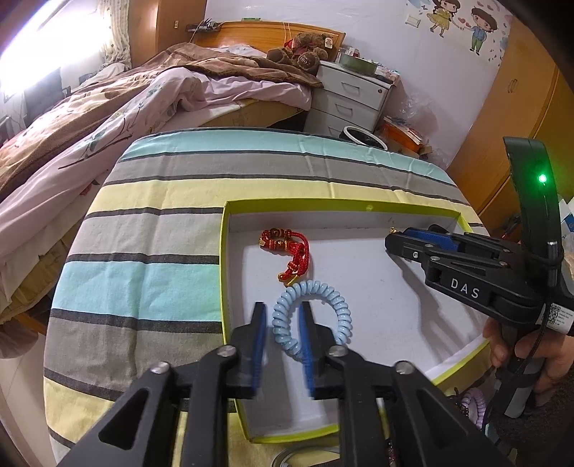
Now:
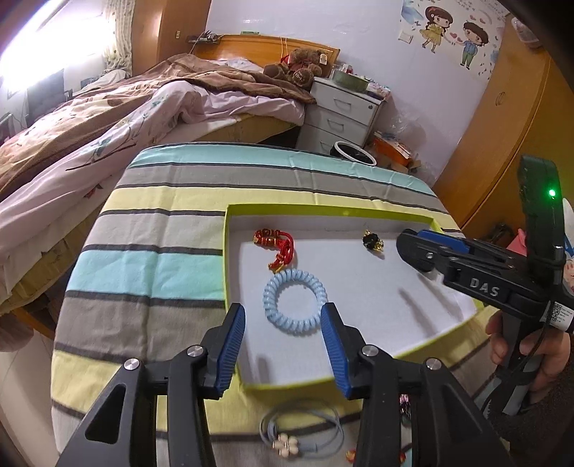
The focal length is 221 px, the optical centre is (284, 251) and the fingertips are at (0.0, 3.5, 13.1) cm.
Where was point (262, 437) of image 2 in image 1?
out of view
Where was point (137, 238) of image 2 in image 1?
[123, 245]
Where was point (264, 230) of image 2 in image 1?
[273, 230]
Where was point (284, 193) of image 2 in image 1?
[295, 183]
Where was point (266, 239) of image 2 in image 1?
[274, 242]
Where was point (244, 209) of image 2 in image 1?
[247, 205]
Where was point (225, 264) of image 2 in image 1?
[221, 276]
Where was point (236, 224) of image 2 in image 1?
[239, 223]
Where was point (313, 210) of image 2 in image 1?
[330, 204]
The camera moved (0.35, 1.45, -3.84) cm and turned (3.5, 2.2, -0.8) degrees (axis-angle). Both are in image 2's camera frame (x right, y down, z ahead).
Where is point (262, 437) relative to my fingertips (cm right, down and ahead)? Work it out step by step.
Same point in image 1: out of view, so can't triangulate
Depth ~ 10.8 cm
Right of the camera ~ -1.5 cm
Down from the camera ~ 12.4 cm
From the fingertips = (right, down, depth) - fingertips = (-1.5, 12.4, 10.8) - (0.0, 3.5, 13.1) = (-1.5, 8.9, -2.3) cm
Between the fingers? no
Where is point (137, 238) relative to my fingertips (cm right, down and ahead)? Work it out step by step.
Same point in image 1: (123, 245)
Lens distortion: too large to triangulate
Depth ~ 17.9 cm
Right of the camera ~ -14.2 cm
Down from the camera ~ -1.3 cm
From the fingertips = (right, down, depth) - fingertips = (-14.2, -1.3, 17.9) - (0.0, 3.5, 13.1) = (-14.2, -4.8, 4.8) cm
Between the fingers? no
